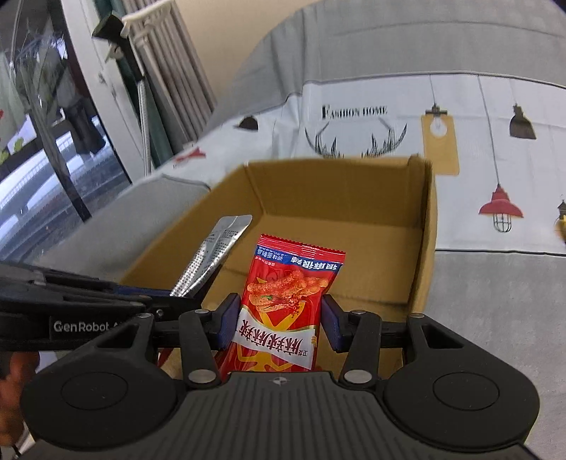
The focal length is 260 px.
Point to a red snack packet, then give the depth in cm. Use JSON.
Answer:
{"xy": [286, 300], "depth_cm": 13.8}

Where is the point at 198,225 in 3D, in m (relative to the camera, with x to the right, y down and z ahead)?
(-0.110, -0.018, 0.337)

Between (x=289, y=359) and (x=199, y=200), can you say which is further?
(x=199, y=200)

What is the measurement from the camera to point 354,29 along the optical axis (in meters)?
0.40

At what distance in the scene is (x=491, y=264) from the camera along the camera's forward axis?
267 mm

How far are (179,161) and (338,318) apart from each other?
0.42m

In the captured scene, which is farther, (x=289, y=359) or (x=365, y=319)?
(x=289, y=359)

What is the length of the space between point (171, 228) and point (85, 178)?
1.97m

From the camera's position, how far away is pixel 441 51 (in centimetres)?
32.5

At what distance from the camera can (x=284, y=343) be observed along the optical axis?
12.4 centimetres

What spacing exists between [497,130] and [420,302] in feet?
1.24

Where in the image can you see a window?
[42,149]

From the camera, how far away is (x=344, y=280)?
0.30m

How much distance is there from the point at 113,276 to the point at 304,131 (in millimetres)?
407

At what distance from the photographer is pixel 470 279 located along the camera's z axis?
0.27 m

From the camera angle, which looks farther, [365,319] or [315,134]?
[315,134]

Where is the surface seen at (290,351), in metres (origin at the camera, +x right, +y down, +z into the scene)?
(0.004, 0.055, 0.121)

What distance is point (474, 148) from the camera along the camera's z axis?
324mm

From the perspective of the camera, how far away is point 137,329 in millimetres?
78
